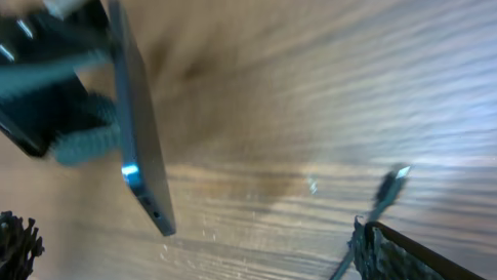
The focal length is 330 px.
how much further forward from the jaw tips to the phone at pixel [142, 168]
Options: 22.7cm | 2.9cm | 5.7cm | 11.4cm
5.7cm
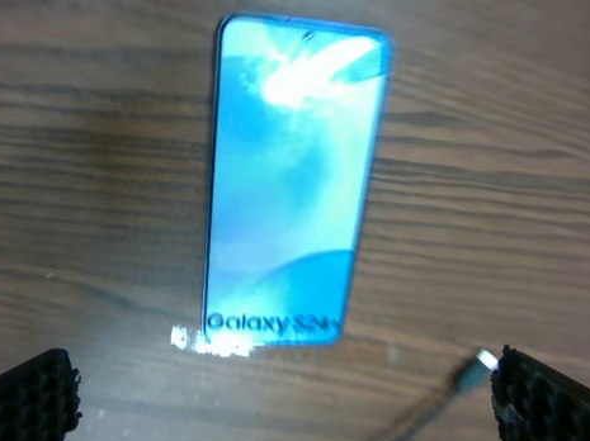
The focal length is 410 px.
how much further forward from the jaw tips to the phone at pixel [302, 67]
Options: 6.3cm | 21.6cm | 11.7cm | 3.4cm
11.7cm
